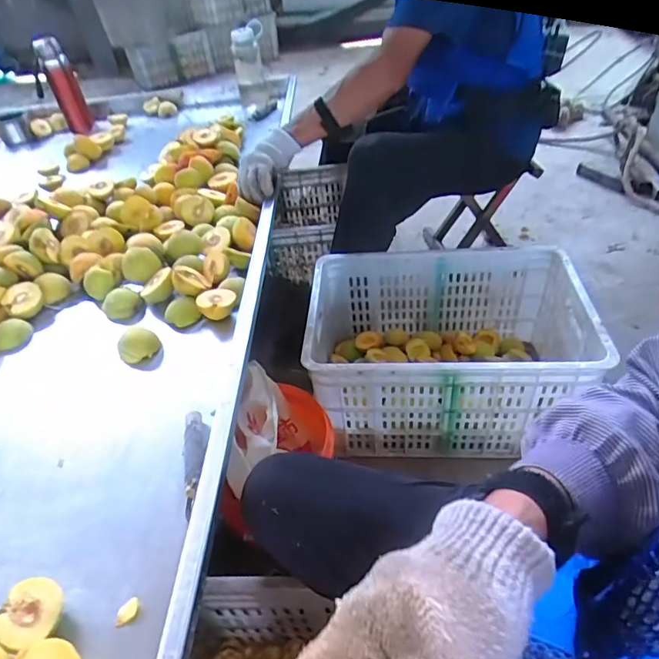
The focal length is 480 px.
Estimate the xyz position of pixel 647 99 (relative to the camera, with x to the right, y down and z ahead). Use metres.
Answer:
(1.224, -0.883, 1.873)

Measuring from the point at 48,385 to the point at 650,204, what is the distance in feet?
5.70

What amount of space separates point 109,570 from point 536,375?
66.7 centimetres

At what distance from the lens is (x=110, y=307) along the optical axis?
2.575 ft

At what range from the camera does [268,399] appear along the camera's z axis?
78.1 centimetres

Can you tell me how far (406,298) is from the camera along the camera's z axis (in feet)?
3.72

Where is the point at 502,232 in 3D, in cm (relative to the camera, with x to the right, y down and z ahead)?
(52.4, -29.3, 146.7)

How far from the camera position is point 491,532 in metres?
0.22

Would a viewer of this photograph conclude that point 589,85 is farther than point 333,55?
No

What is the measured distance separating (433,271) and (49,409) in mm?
782

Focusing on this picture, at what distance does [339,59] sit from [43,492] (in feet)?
7.51

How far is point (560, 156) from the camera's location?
1.76m

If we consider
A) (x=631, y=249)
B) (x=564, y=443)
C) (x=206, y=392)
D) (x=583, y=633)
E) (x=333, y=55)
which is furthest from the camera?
(x=333, y=55)

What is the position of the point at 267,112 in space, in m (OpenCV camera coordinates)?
(-0.168, -0.587, 1.311)

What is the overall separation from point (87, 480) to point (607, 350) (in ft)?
2.59

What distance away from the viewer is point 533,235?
1473 millimetres

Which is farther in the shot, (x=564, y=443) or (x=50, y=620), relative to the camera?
(x=50, y=620)

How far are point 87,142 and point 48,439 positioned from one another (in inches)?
35.73

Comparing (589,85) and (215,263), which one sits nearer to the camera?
(215,263)

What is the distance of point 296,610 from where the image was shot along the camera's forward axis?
1.966ft

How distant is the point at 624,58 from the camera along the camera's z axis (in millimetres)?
2179

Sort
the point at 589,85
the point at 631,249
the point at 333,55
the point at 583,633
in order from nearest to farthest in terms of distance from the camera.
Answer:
the point at 583,633
the point at 631,249
the point at 589,85
the point at 333,55

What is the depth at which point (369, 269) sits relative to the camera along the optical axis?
42.19 inches
